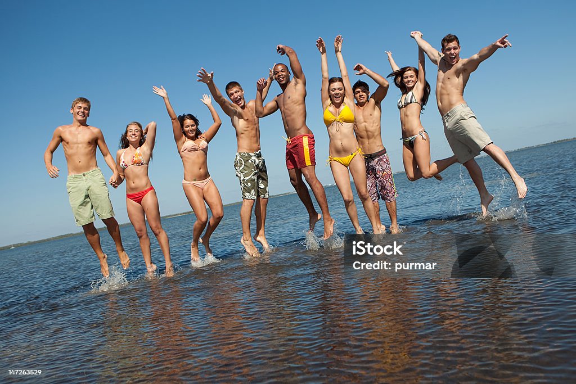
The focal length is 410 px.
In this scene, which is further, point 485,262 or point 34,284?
point 34,284

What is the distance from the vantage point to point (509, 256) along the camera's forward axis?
4.38 meters

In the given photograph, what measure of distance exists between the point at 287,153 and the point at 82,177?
3.75m

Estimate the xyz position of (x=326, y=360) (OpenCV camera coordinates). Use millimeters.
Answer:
(245, 1071, 2605)

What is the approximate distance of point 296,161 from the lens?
7387mm

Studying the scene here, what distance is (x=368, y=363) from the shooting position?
245 centimetres

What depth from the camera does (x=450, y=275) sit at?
160 inches

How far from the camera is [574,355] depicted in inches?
86.0

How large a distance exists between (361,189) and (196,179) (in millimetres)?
3053

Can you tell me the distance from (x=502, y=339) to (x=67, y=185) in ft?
23.9

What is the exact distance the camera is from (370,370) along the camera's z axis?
7.73ft

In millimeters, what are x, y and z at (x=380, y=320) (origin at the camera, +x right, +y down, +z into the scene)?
(707, 984, 3125)

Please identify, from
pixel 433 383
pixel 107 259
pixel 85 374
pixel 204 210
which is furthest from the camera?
pixel 107 259

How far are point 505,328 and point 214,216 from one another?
5.87 meters

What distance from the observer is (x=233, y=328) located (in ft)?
11.6

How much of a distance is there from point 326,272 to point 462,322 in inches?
95.3

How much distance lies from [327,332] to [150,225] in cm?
492

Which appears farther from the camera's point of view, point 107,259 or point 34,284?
point 107,259

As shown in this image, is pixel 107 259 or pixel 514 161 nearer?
pixel 107 259

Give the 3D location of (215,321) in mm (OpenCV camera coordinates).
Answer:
(-680, 1222, 3846)

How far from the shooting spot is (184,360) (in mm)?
3000

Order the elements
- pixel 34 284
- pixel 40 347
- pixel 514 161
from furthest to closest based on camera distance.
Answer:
1. pixel 514 161
2. pixel 34 284
3. pixel 40 347

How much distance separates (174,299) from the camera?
513 centimetres
